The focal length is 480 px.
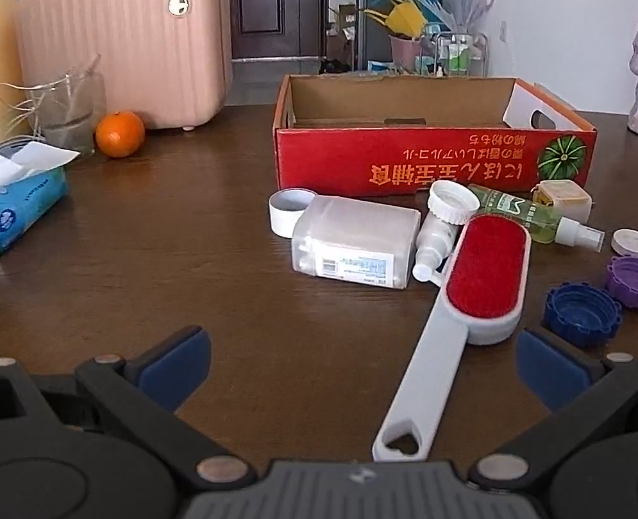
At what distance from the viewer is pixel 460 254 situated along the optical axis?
12.69 inches

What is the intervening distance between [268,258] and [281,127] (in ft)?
0.405

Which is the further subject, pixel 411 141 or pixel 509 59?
pixel 509 59

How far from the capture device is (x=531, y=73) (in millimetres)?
1540

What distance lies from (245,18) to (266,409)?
15.774ft

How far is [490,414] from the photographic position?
0.242 m

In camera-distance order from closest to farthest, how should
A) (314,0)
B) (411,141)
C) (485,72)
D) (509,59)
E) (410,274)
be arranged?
(410,274) → (411,141) → (509,59) → (485,72) → (314,0)

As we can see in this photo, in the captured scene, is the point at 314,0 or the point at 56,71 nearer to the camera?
the point at 56,71

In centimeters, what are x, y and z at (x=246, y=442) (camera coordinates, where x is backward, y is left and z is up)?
(-23.7, 3.9, -9.6)

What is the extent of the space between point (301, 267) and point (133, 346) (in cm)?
13.1

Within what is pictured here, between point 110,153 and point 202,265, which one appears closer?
point 202,265

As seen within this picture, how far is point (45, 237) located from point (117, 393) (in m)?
0.398

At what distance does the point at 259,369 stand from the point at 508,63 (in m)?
1.871

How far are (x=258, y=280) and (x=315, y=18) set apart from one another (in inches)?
182.24

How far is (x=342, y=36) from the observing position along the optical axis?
3.885m

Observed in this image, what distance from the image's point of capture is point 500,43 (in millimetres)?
1803

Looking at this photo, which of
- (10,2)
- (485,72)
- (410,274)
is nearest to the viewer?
(410,274)

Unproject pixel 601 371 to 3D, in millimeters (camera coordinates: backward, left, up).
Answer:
(-93, -62, -27)

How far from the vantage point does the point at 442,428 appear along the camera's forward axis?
0.237 metres

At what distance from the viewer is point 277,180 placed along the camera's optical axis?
446 mm

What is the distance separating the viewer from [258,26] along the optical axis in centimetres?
437.1

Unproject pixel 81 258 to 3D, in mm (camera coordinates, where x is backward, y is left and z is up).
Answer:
(-378, 205, -3)

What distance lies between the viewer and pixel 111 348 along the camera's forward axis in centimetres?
29.2
